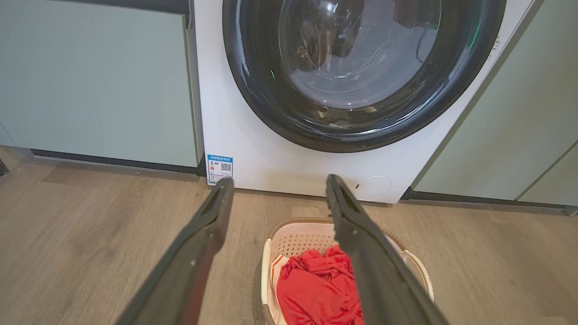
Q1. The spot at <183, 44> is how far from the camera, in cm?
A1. 43.7 cm

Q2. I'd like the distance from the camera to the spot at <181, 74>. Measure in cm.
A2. 47.8 cm

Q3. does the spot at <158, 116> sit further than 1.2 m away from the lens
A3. no

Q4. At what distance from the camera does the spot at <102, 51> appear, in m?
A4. 0.442 m

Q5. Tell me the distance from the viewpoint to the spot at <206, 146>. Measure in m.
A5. 0.597 m

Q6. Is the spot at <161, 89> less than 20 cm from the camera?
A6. no

